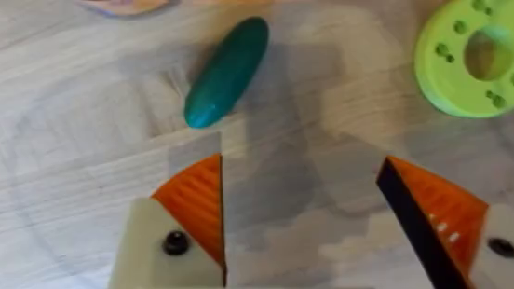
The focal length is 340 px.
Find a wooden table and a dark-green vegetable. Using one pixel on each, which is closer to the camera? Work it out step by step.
Wooden table: at (36, 158), depth ≈ 27.1 cm
Dark-green vegetable: at (226, 71), depth ≈ 24.3 cm
Depths: 24.3 < 27.1
Closer to the camera: dark-green vegetable
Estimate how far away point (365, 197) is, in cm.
27.5
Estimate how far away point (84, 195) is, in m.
0.273
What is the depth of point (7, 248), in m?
0.278
